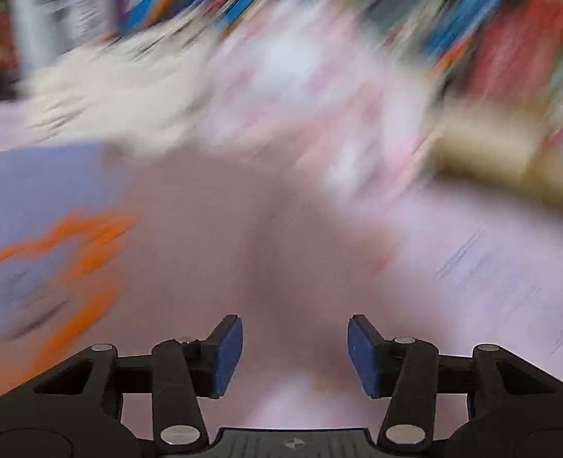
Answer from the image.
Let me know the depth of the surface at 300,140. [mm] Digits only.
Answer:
327
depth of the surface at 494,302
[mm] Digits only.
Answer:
284
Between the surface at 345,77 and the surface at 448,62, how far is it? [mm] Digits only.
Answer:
161
